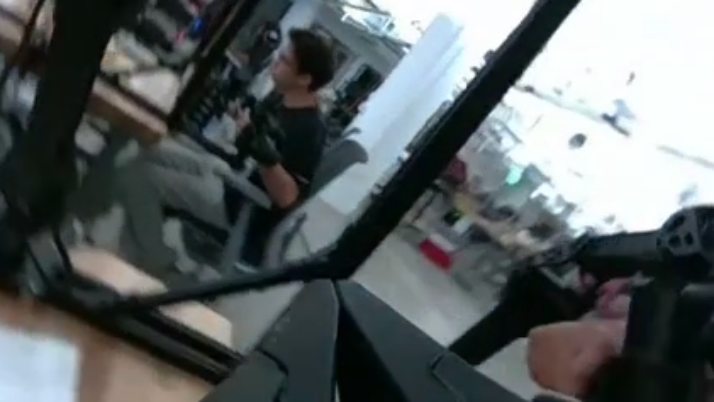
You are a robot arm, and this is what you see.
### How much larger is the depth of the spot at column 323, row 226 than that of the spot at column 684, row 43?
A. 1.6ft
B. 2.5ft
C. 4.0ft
B

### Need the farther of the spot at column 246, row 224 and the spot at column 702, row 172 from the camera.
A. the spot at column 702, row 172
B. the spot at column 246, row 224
A

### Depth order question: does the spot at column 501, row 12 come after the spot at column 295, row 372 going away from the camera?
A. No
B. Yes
B

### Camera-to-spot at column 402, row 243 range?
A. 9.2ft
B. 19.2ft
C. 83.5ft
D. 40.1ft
B

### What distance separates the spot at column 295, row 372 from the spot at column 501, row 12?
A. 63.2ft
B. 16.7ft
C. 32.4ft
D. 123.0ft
B

